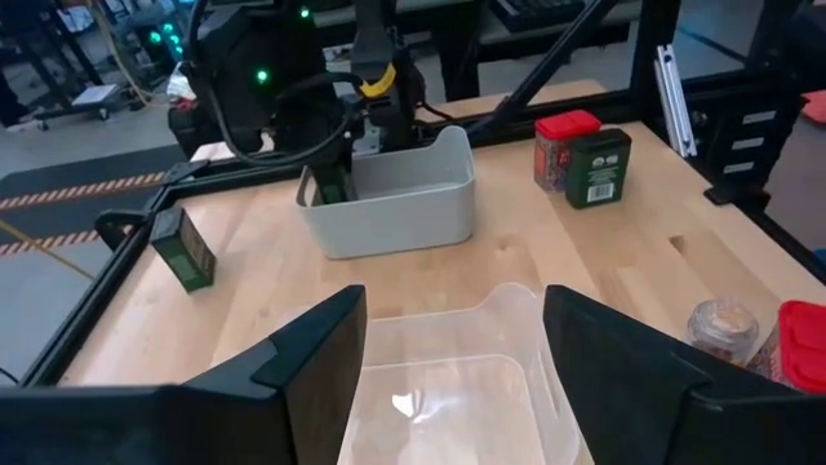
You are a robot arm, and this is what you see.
[request] What is the separation between the fingertips and the dark green tin located at (327,181)? Reply in plain English.
[reply] I estimate 39.6 cm.
